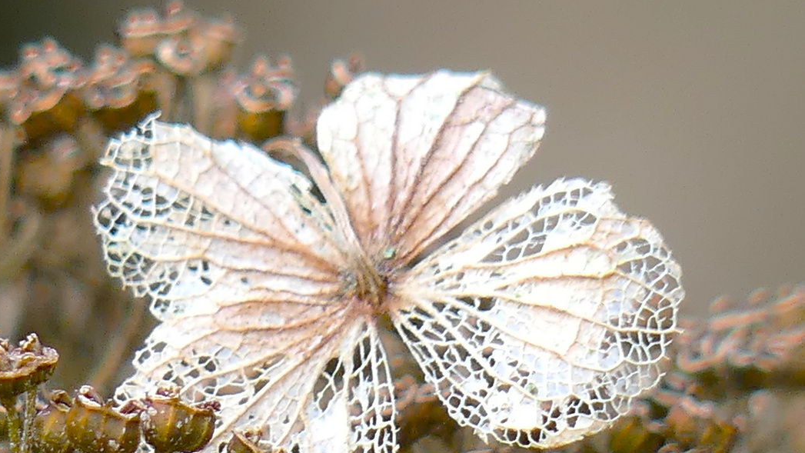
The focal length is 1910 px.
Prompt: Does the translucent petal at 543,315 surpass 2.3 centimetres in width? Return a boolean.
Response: False

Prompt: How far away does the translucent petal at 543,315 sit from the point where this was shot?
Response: The translucent petal at 543,315 sits about 7.3 centimetres away.

